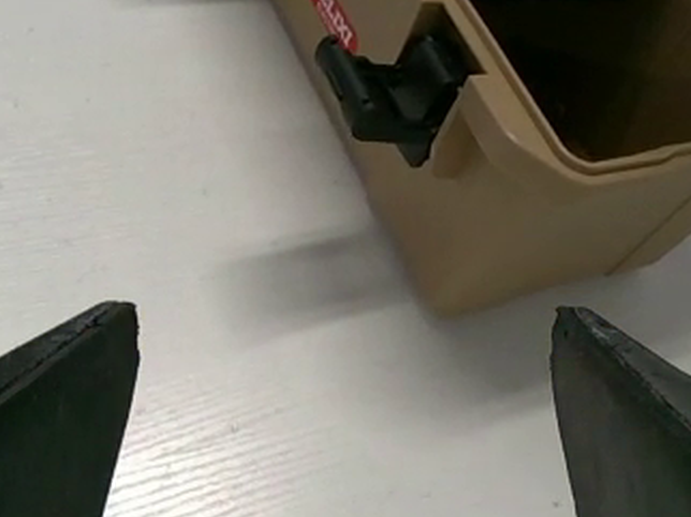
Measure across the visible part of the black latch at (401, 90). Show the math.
Actual size ≈ 7.4 cm
Edge pixels: (316, 50), (448, 112)
Size in pixels = √((448 - 316)² + (112 - 50)²) = 146 px
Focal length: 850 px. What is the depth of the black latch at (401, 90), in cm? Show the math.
Depth = focal length × actual size / size in pixels = 850 × 7.4 / 146 = 43.1 cm
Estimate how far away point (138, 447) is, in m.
0.42
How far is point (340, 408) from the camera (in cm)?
46.6
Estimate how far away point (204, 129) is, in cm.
54.9
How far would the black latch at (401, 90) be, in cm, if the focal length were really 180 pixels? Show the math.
Depth = focal length × actual size / size in pixels = 180 × 7.4 / 146 = 9.1 cm
